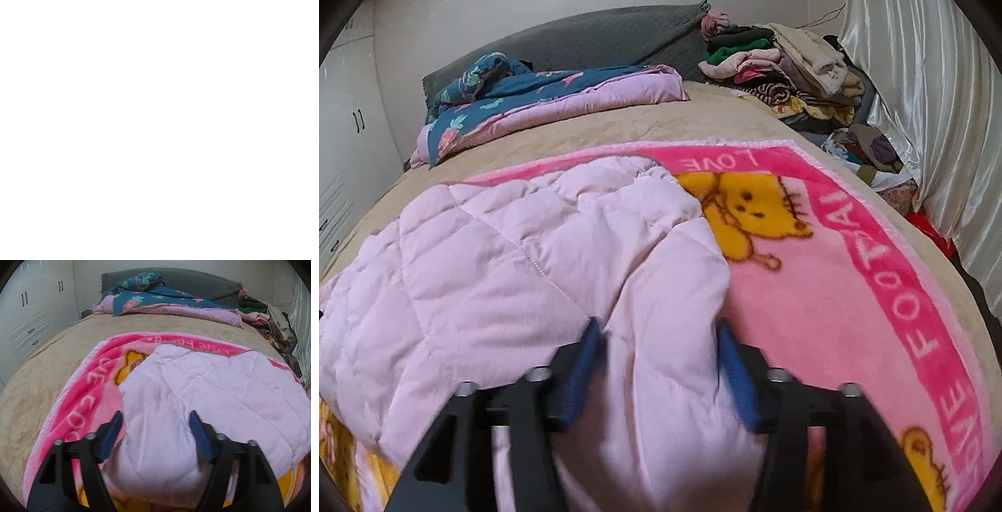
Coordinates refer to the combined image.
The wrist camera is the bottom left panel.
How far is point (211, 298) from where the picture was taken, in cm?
123.8 cm

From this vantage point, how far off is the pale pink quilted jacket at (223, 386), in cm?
14.7 cm

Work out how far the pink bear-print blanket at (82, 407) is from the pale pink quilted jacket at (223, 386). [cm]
26.0 cm

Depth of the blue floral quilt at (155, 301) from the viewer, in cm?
83.8 cm

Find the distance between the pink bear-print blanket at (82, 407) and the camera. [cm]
21.1 cm

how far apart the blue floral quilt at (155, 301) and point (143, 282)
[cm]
30.3 cm

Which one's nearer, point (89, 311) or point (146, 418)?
Point (146, 418)

